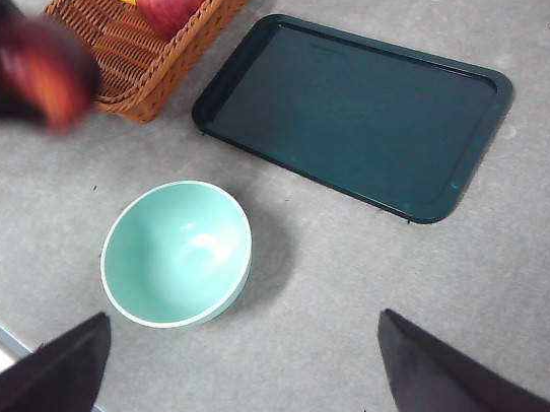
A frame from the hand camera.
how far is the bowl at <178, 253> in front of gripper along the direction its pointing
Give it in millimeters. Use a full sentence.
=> Along the tool axis, the bowl at <178, 253> sits beyond the tool tip by 264 millimeters.
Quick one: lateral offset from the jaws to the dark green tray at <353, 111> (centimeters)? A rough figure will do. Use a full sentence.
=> The side-to-side move that centers the gripper on the dark green tray at <353, 111> is 10 centimeters to the right.
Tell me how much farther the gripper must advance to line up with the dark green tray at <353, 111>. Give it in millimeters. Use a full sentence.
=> For the fingertips to be even with the dark green tray at <353, 111>, the arm must advance 334 millimeters.
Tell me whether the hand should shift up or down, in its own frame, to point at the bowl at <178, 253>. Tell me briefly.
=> You'd move down.
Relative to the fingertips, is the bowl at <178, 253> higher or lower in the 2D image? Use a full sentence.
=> In the 2D image, the bowl at <178, 253> appears higher than the fingertips.
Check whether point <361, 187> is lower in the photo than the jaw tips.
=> No.
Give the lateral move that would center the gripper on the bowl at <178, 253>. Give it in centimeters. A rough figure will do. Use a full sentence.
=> I need to move sideways to line up with the bowl at <178, 253>, and the move is 6 centimeters to the left.
